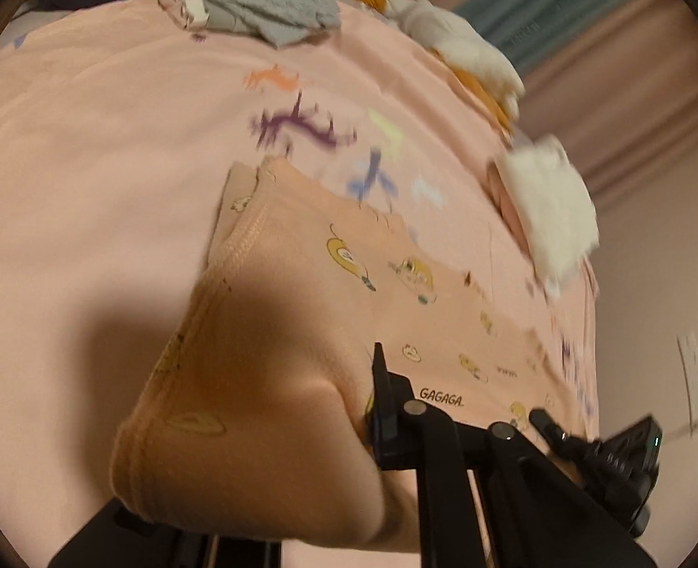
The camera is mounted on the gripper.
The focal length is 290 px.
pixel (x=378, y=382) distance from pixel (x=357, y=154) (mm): 243
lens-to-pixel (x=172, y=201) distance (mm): 138
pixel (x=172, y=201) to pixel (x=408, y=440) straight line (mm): 163
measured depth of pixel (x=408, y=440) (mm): 68
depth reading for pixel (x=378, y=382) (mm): 87
